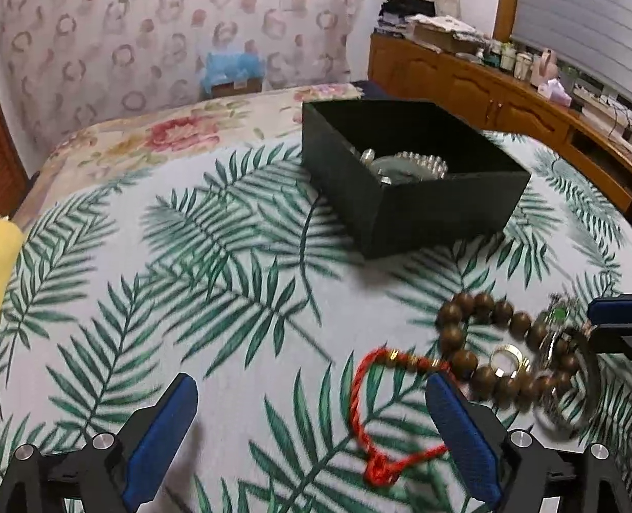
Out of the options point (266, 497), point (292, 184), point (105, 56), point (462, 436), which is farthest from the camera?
point (105, 56)

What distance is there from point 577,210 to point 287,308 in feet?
1.10

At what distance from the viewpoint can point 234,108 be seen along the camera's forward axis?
1099 millimetres

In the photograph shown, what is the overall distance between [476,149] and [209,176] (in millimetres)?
218

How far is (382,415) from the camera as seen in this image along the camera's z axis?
0.12m

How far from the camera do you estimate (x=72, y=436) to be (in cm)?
10.1

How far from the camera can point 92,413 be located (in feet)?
0.37

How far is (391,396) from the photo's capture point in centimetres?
13.0

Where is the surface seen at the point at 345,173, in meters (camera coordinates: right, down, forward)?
(0.018, -0.049, 0.182)

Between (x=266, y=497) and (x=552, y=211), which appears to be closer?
(x=266, y=497)

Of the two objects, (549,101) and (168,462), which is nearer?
(168,462)

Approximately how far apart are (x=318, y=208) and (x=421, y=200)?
0.263 ft

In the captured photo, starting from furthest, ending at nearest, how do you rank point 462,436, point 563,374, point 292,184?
point 292,184 > point 563,374 > point 462,436

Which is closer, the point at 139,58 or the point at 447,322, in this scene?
the point at 447,322

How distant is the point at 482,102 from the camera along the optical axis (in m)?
1.25

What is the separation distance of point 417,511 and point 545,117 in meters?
1.46

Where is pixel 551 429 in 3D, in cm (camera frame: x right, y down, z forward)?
(12.7, 8.7, 11.3)

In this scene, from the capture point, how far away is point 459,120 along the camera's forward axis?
0.755 ft

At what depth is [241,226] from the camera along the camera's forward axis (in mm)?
204

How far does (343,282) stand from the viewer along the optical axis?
0.17 meters

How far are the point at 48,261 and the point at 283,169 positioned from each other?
206 mm

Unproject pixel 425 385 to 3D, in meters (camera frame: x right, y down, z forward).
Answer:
(0.052, 0.060, 0.134)

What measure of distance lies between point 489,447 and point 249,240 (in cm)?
17.0
